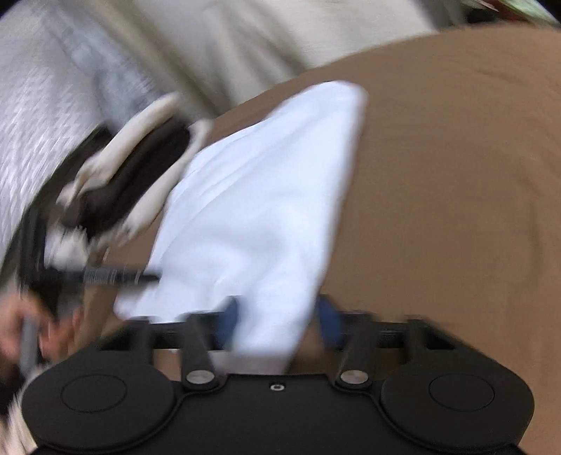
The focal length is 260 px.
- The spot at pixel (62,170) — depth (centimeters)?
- 73.4 centimeters.
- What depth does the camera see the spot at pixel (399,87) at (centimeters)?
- 26.7 centimeters.
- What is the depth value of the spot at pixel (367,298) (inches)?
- 5.1 inches.
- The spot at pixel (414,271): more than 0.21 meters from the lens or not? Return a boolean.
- False
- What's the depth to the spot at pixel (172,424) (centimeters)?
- 4.1 centimeters.
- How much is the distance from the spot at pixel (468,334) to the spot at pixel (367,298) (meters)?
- 0.057 meters.
